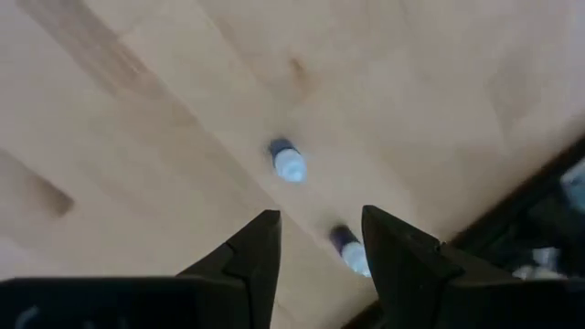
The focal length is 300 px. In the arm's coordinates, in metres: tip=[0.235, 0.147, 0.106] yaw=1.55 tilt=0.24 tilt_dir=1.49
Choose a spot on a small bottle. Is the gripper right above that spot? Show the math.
Small bottle: pixel (287, 159)
Where the gripper would land: (271, 136)
Error right in the picture ≈ 0.008 m
Error up in the picture ≈ -0.012 m
Picture right, in the arm's axes = (cos(yaw), sin(yaw)) = (cos(1.55), sin(1.55)) = (0.021, 1.000)
Picture up, in the arm's axes = (-sin(yaw), cos(yaw)) = (-1.000, 0.021)
Move = error right × picture right + error up × picture up = 0.008 × (0.021, 1.000) + (-0.012) × (-1.000, 0.021) = (0.012, 0.008) m
Target = tip + move = (0.235, 0.147) + (0.012, 0.008) = (0.247, 0.155) m
Length of the move = √(0.012² + 0.008²) = 0.014 m
Lined up (within 0.02 m)? 0.014 < 0.02, so yes
